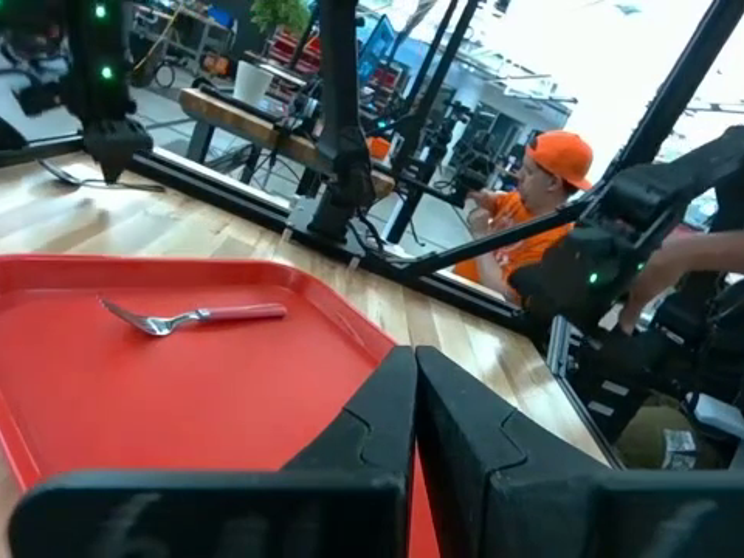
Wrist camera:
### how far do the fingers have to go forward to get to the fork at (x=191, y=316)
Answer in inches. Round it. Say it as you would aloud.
twelve inches

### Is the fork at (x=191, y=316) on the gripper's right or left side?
left

